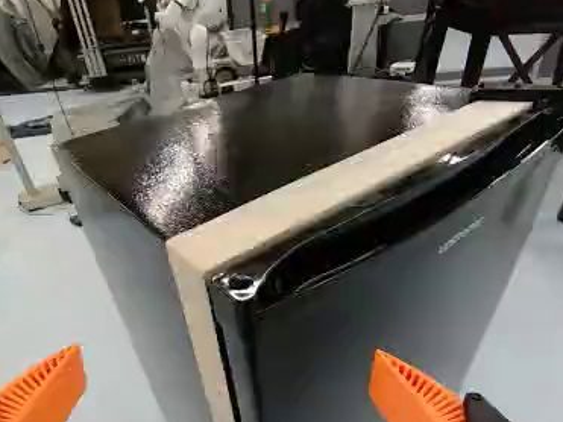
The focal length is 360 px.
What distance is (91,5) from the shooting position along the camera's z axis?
16.434ft

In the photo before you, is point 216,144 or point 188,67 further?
point 188,67

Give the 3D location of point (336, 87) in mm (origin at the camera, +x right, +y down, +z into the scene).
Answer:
(78, -178, 593)

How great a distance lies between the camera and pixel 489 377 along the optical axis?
105.2cm

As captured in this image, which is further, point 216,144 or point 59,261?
point 59,261

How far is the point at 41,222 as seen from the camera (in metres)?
2.062

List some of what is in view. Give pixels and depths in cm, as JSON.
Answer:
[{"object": "door", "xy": [349, 390], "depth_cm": 33.0}, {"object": "pale strip", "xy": [232, 236], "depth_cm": 24.1}]

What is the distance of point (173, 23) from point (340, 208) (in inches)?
95.55

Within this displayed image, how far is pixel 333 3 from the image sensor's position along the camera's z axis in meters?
2.515

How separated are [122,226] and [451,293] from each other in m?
0.347

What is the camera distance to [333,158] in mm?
346

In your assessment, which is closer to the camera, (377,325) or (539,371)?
(377,325)

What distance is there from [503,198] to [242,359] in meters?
0.312

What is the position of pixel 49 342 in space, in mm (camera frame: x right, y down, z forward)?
(-870, 485, 1197)

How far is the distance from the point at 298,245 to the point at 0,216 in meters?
2.674

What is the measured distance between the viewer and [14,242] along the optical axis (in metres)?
1.870

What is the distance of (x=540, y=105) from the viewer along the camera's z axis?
1.482ft

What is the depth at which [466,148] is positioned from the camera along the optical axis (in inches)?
14.18
